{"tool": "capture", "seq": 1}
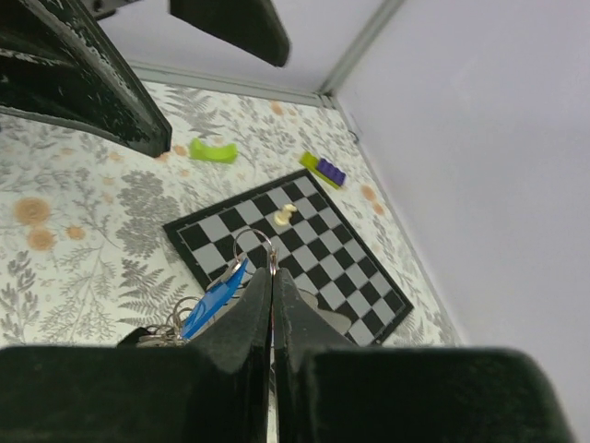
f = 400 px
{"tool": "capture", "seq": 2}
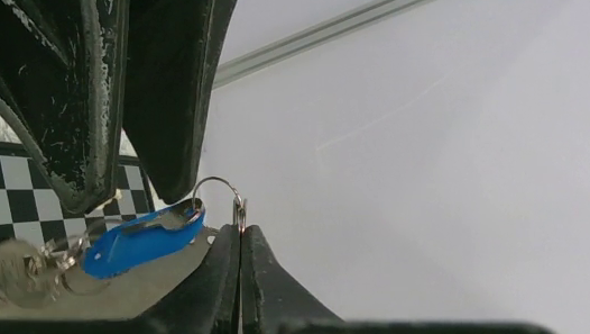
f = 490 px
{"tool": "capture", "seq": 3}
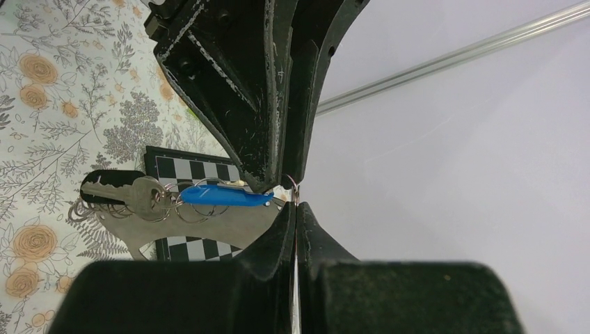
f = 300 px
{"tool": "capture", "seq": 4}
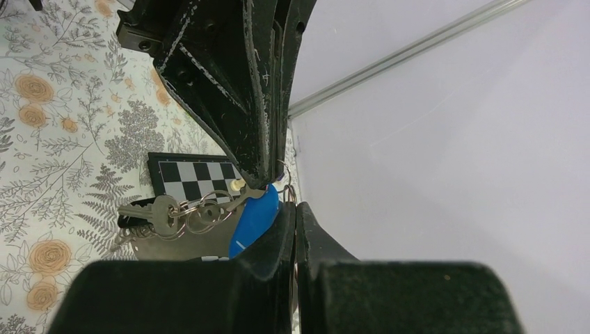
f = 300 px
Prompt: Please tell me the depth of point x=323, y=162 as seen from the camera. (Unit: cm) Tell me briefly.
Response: The camera is separated from point x=323, y=162 by 93 centimetres.

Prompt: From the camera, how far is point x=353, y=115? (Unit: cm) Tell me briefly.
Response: Point x=353, y=115 lies at roughly 92 centimetres from the camera.

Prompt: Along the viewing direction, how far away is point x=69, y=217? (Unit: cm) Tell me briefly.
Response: The range from the camera to point x=69, y=217 is 36 centimetres.

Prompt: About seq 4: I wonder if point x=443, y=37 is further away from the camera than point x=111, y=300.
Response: Yep

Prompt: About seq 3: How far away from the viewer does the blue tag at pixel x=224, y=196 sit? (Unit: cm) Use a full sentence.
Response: The z-distance from the camera to the blue tag at pixel x=224, y=196 is 15 centimetres.

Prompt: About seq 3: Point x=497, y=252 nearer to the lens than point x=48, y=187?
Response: Nope

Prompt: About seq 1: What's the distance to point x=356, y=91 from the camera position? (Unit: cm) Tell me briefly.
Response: The camera sees point x=356, y=91 at a depth of 95 centimetres.

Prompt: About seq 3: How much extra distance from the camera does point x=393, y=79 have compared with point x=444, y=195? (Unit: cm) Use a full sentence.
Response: Point x=393, y=79 is more remote from the camera than point x=444, y=195 by 17 centimetres.

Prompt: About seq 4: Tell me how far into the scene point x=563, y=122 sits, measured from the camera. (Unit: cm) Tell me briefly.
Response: The image puts point x=563, y=122 at a depth of 62 centimetres.

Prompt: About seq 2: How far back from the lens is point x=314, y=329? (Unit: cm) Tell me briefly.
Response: Along the camera's viewing axis, point x=314, y=329 is 3 centimetres out.

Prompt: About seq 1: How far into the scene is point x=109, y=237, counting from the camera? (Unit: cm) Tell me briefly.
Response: The image puts point x=109, y=237 at a depth of 50 centimetres.

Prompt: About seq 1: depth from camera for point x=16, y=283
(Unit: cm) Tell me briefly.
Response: The z-distance from the camera to point x=16, y=283 is 41 centimetres.

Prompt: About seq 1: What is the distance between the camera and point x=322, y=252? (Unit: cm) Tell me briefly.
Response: The distance between the lens and point x=322, y=252 is 65 centimetres.

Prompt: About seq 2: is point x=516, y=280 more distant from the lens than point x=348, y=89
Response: Nope

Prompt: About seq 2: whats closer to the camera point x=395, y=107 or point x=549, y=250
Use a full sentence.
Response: Checking point x=395, y=107 against point x=549, y=250, the one with less depth is point x=549, y=250.

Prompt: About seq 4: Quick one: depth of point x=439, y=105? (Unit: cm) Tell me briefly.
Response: The distance between the lens and point x=439, y=105 is 78 centimetres.

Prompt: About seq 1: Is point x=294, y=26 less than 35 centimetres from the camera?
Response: Nope

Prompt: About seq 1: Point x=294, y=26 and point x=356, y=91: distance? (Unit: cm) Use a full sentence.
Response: The direct distance between point x=294, y=26 and point x=356, y=91 works out to 22 centimetres.

